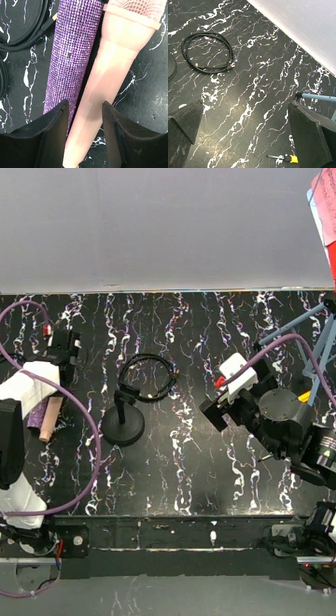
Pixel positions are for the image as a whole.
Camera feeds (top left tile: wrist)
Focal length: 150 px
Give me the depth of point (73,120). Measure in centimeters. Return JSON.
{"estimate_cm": 18.4}
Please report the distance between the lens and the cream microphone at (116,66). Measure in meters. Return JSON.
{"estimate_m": 0.136}
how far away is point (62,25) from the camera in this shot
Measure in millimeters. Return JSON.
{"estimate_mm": 137}
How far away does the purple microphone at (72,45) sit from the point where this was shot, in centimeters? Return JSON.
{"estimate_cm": 14.0}
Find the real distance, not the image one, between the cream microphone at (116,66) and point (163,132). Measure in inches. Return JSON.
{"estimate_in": 4.0}
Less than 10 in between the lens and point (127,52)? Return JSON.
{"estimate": true}
